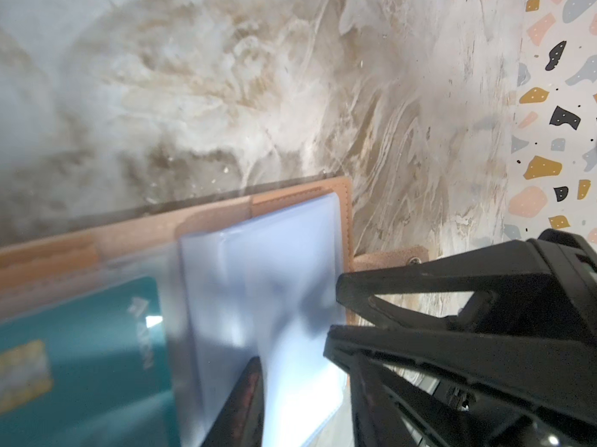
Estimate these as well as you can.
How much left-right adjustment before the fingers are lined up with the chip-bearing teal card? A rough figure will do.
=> Left 2 inches.
